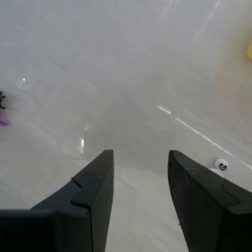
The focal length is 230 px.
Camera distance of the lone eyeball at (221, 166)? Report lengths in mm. Depth: 249mm.
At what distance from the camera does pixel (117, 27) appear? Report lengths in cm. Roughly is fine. Estimated at 25cm.
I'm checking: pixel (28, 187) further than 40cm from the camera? no
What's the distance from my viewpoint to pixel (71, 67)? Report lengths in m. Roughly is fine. 0.25m.
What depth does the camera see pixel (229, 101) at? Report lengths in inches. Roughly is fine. Looks like 10in.
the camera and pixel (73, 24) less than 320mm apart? yes
